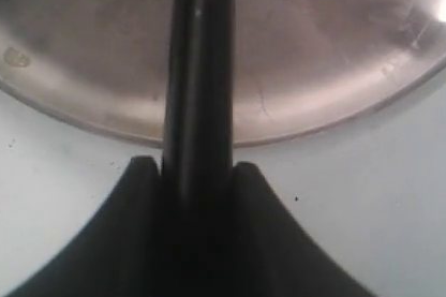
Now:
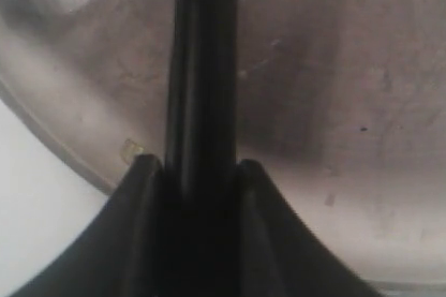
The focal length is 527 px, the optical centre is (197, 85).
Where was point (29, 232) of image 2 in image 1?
out of view
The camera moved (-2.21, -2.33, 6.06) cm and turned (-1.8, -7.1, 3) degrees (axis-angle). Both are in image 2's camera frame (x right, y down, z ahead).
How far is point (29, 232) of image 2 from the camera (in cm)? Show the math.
Match in image 1: out of view, so can't triangulate
Depth ≈ 15.2 cm
